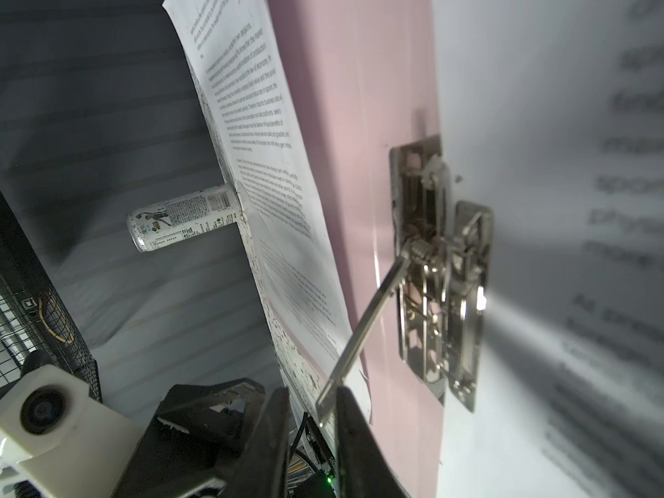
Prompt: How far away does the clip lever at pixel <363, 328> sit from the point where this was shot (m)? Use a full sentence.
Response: The depth of the clip lever at pixel <363, 328> is 0.10m.

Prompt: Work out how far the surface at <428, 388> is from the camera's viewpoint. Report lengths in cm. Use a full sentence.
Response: The camera is separated from the surface at <428, 388> by 12cm.

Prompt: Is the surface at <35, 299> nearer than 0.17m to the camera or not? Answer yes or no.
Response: no

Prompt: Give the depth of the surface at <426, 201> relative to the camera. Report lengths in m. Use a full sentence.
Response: From the viewpoint of this photo, the surface at <426, 201> is 0.08m away.

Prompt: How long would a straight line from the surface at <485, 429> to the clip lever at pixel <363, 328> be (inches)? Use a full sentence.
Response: The distance from the surface at <485, 429> to the clip lever at pixel <363, 328> is 2in.

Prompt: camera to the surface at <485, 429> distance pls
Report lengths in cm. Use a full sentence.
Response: Looking through the camera, the surface at <485, 429> is about 10cm away.

